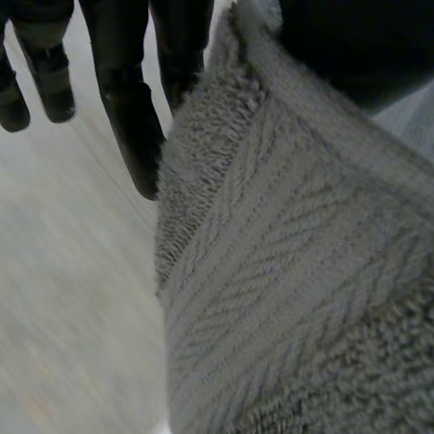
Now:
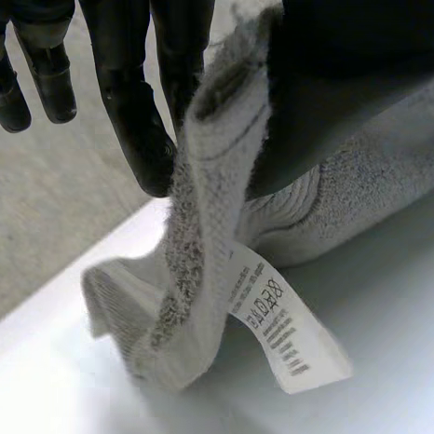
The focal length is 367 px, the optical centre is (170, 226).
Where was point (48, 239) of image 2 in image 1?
[157, 383]
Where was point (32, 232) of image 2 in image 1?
[139, 377]
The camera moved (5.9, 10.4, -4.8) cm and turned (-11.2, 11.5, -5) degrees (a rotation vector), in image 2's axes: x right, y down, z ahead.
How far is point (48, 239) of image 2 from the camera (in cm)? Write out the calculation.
Match in image 1: (157, 383)
Lens distortion: small
With the camera's turn undone = (157, 383) rotated by (11.2, -11.5, 5) degrees = (74, 302)
Disparity in y = 302 - 239 = 63 px
Pixels from centre = 302 - 226 = 76 px
Depth = (focal length × move down - pixels from centre × move ahead) / disparity = (367 × 10.4 - 76 × (-4.8)) / 63 = (3816.8 - (-364.8)) / 63 = 4181.6 / 63 = 66.4 cm
